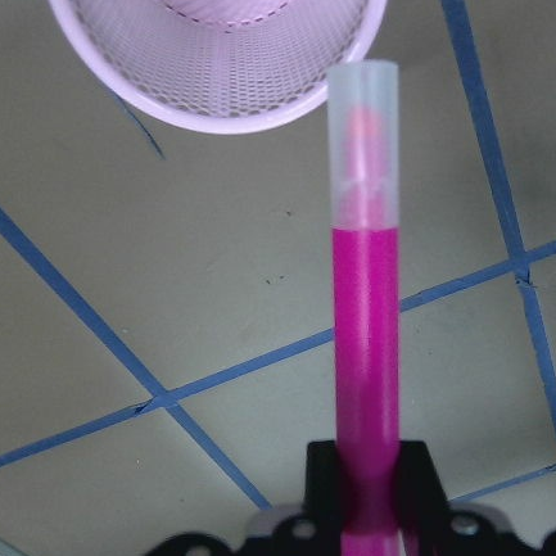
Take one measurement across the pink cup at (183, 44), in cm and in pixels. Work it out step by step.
Physical size ≈ 8.2 cm
Edges: (71, 44), (370, 44)
Apparent size = 370 - 71 = 299 px
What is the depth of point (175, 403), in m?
0.394
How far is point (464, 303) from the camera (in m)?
0.376
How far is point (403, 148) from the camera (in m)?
0.303
